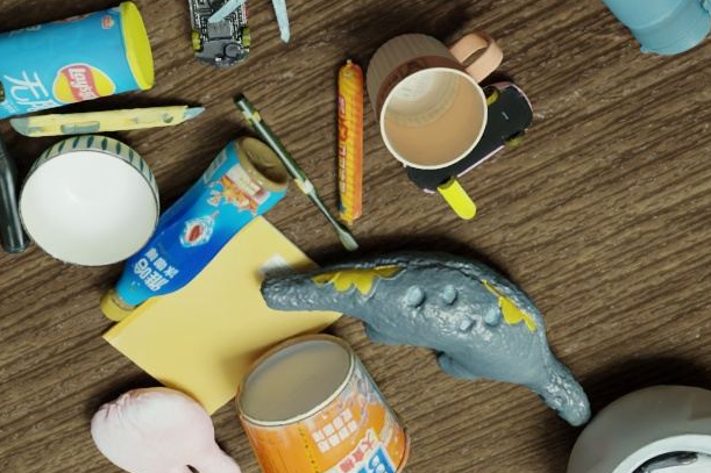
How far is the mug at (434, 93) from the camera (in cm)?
86.0
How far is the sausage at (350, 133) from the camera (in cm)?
93.4
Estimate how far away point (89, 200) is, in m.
0.888
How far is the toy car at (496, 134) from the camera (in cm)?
92.4
